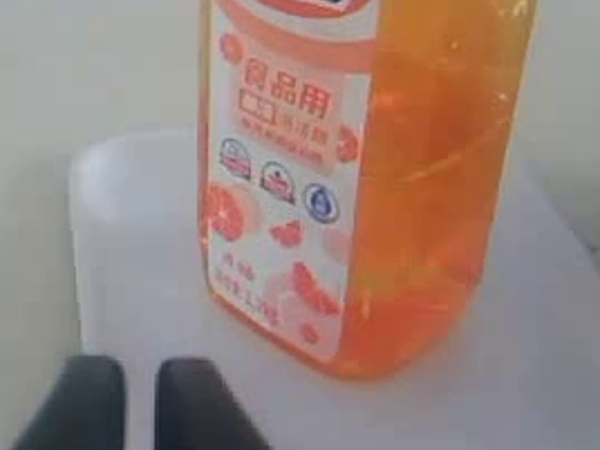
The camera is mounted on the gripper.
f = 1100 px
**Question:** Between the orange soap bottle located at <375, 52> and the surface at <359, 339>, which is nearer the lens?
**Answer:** the orange soap bottle located at <375, 52>

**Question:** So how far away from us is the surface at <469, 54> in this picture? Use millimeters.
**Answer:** 318 millimeters

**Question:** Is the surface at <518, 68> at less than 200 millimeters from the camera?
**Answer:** no

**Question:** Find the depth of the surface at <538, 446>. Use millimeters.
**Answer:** 372 millimeters

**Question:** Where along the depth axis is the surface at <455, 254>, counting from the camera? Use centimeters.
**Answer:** 36.4 centimeters

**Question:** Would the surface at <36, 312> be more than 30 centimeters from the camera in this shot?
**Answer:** yes

